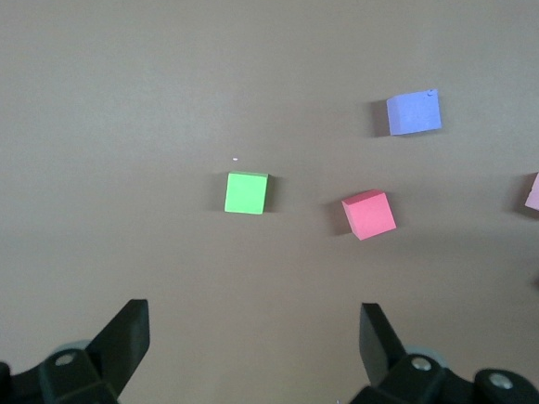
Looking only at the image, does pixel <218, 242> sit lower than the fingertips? No.
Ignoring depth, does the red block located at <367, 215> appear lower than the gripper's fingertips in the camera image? No.
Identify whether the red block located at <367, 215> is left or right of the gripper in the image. Should be right.
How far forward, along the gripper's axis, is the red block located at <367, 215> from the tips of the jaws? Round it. 40 centimeters forward.
